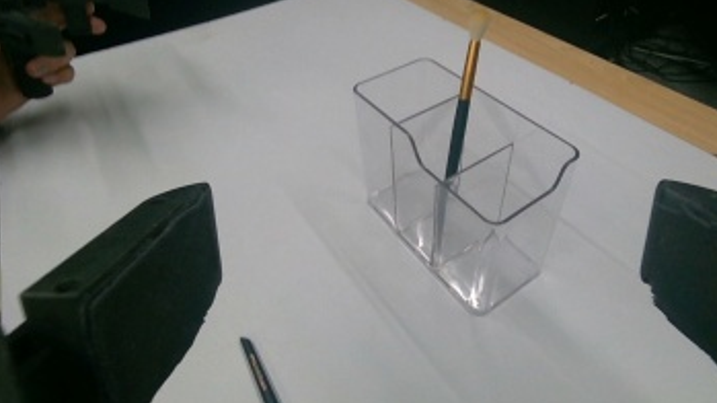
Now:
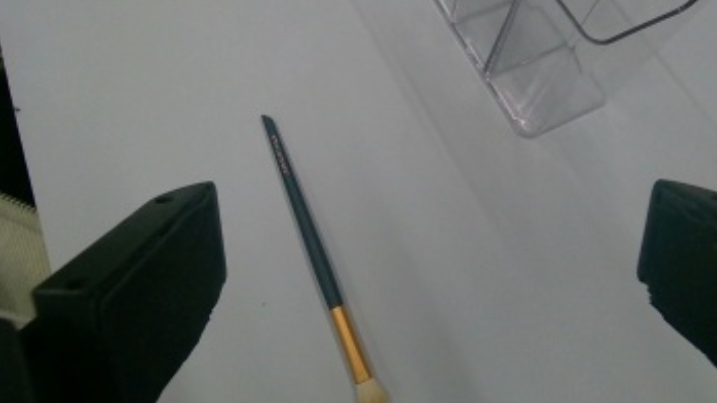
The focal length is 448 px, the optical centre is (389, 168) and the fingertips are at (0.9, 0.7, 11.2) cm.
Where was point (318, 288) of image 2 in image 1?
out of view
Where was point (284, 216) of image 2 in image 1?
out of view
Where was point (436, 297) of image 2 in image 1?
out of view
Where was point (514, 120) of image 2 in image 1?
[466, 302]
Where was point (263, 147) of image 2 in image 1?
[243, 367]
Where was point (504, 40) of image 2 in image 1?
[439, 237]
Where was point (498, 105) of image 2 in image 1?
[449, 292]
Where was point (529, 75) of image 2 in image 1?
[469, 261]
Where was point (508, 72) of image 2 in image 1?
[451, 262]
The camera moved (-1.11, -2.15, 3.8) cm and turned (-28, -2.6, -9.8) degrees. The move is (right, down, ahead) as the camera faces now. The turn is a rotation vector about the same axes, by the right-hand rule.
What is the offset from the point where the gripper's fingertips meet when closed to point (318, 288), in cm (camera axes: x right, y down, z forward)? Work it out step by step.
Same point in image 1: out of view, so can't triangulate
Estimated depth ≈ 21.5 cm
Right of the camera = (x − centre x) × depth / focal length = (318 − 389) × 21.5 / 448 = -3.4 cm
Down from the camera = (y − centre y) × depth / focal length = (288 − 168) × 21.5 / 448 = 5.8 cm
From the fingertips = (right, down, depth) − fingertips = (-3.4, 5.8, 21.5) − (0.9, 0.7, 11.2) = (-4.3, 5.1, 10.3) cm
Would closing now pinch that exact spot? no
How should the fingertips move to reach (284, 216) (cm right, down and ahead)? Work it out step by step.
Same point in image 1: out of view, so can't triangulate
Estimated depth ≈ 22.7 cm
Right of the camera = (x − centre x) × depth / focal length = (284 − 389) × 22.7 / 448 = -5.3 cm
Down from the camera = (y − centre y) × depth / focal length = (216 − 168) × 22.7 / 448 = 2.4 cm
From the fingertips = (right, down, depth) − fingertips = (-5.3, 2.4, 22.7) − (0.9, 0.7, 11.2) = (-6.2, 1.7, 11.5) cm
Would closing now pinch that exact spot? no
